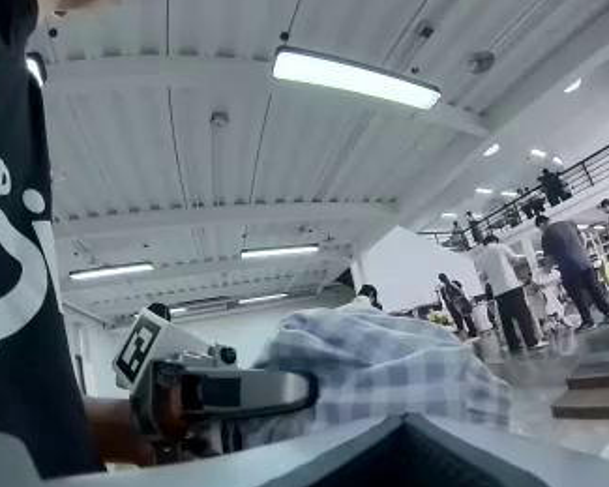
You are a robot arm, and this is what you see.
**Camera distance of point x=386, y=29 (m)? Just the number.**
1.68

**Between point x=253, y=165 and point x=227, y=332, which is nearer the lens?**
point x=253, y=165

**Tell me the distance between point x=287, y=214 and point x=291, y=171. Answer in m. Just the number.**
0.76

